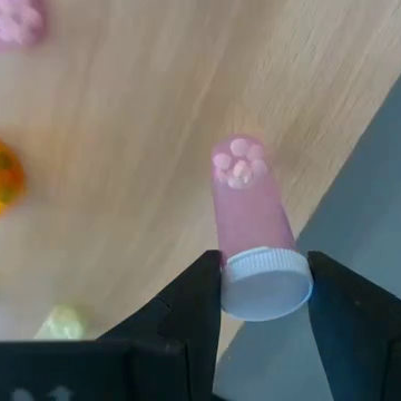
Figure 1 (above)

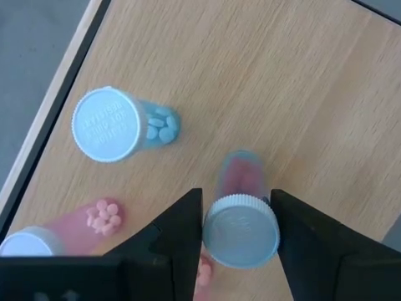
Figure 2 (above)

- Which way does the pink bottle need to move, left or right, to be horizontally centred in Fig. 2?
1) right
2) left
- 1
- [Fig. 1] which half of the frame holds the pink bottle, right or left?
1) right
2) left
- 1
